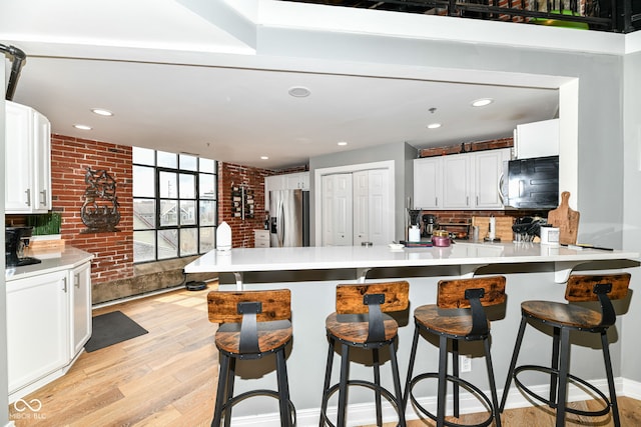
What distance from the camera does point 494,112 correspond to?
2.84 meters

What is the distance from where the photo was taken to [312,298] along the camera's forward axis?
1.80 meters

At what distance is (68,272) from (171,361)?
1.16 m

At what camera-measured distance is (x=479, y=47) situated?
6.24 feet

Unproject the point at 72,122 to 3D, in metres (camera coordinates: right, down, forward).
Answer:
(-2.70, -0.99, 3.09)

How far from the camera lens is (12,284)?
2.00m

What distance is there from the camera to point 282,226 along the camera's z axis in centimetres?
547

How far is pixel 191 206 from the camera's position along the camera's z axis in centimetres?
527

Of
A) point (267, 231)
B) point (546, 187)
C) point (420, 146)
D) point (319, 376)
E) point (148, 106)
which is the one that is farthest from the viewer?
point (267, 231)

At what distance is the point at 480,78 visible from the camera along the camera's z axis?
6.56ft

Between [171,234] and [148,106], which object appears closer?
[148,106]

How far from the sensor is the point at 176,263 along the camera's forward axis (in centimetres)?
486

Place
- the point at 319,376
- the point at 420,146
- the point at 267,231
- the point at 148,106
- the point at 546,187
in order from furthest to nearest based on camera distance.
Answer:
the point at 267,231 > the point at 420,146 > the point at 148,106 > the point at 546,187 > the point at 319,376

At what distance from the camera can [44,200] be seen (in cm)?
242

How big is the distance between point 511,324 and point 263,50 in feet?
7.97

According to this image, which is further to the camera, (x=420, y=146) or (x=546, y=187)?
(x=420, y=146)

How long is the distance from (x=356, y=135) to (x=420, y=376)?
9.20 ft

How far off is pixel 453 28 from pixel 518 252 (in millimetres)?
1502

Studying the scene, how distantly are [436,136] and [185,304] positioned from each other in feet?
13.6

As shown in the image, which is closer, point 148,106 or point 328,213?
point 148,106

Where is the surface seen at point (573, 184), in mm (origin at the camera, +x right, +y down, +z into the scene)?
(1803, -207, 2025)

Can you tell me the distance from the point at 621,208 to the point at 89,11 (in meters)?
3.51

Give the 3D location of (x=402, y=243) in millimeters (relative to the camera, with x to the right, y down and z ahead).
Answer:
(617, 227, 2148)
